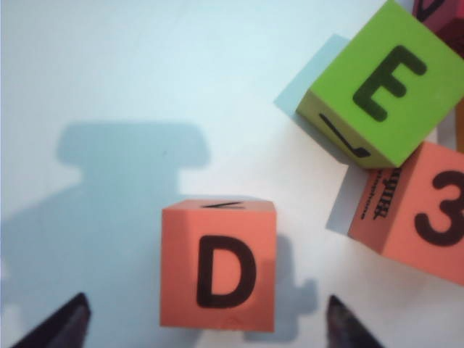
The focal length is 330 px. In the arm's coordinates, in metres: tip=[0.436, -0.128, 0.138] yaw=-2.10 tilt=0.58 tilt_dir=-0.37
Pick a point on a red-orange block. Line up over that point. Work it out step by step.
Red-orange block: pixel (408, 217)
Where the gripper would land: (226, 271)
Gap right in the image ≈ 0.075 m
Gap up in the image ≈ 0.025 m
Image right, in the arm's axes = (cos(yaw), sin(yaw)) = (cos(-2.10), sin(-2.10)) = (-0.505, -0.863)
Image up, in the arm's axes = (-sin(yaw), cos(yaw)) = (0.863, -0.505)
Move = gap right * image right + gap up * image up = 0.075 * (-0.505, -0.863) + 0.025 * (0.863, -0.505) = (-0.016, -0.077) m
New position = tip + move = (0.436, -0.128) + (-0.016, -0.077) = (0.420, -0.205) m
Length of the move = sqrt((-0.016)^2 + (-0.077)^2) = 0.079 m
Lined up to begin with (within 0.02 m)? 0.079 >= 0.02, so no
